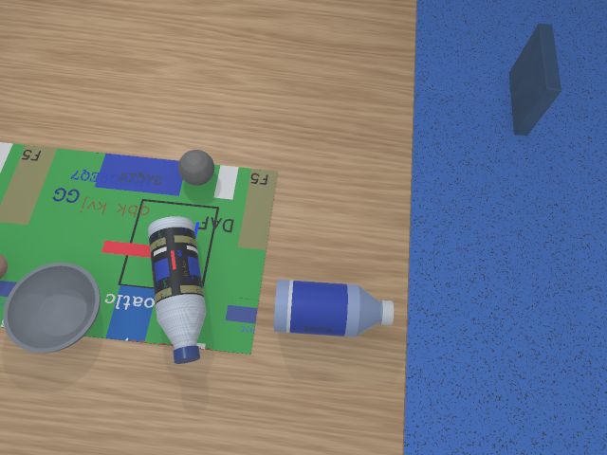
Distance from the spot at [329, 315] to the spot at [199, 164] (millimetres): 271 mm
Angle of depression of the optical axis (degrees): 65°
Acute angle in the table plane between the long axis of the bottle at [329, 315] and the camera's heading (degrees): 89°
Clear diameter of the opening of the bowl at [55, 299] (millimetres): 102 mm
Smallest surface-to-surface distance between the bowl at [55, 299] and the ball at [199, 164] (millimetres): 174 mm
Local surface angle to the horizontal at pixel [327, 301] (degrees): 1°
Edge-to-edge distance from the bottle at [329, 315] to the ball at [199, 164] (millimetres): 181 mm
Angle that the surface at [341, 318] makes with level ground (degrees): 33°
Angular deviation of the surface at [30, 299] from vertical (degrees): 43°
